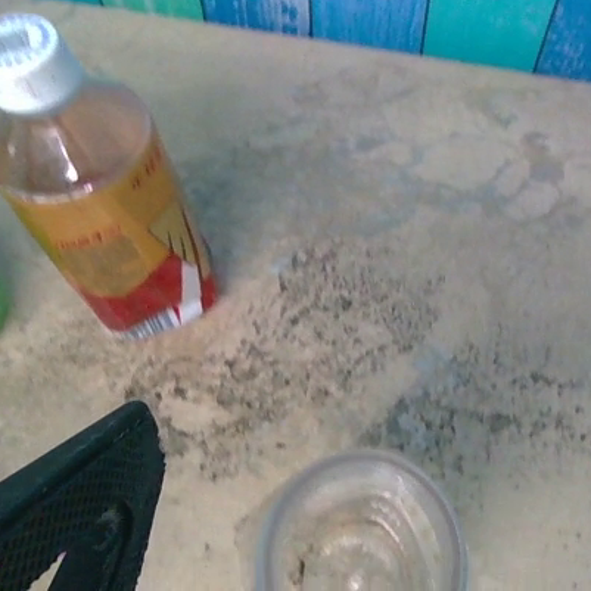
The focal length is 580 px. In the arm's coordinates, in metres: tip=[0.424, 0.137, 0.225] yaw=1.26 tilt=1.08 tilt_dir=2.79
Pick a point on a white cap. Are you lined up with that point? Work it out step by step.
White cap: pixel (19, 58)
Spot straight below the gripper: (364, 556)
Gap right in the image ≈ -0.118 m
Gap up in the image ≈ 0.127 m
Image right, in the arm's axes = (cos(yaw), sin(yaw)) = (cos(1.26), sin(1.26)) = (0.306, 0.952)
Image up, in the arm's axes = (-sin(yaw), cos(yaw)) = (-0.952, 0.306)
Move = gap right * image right + gap up * image up = -0.118 * (0.306, 0.952) + 0.127 * (-0.952, 0.306) = (-0.157, -0.073) m
Target = tip + move = (0.424, 0.137) + (-0.157, -0.073) = (0.267, 0.064) m
Length of the move = sqrt((-0.157)^2 + (-0.073)^2) = 0.173 m
Lined up (within 0.02 m)? 0.173 >= 0.02, so no
